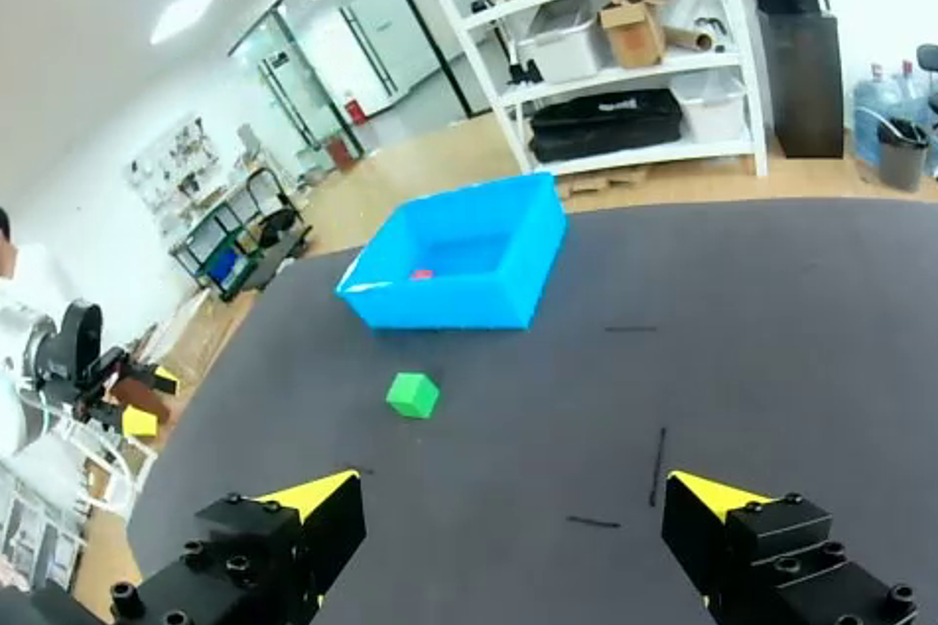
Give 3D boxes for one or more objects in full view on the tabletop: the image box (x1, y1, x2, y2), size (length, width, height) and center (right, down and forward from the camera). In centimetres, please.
1. green cube: [386, 373, 439, 418], [3.5, 3.4, 2.7], [-4.9, 7.8, 37.2] cm

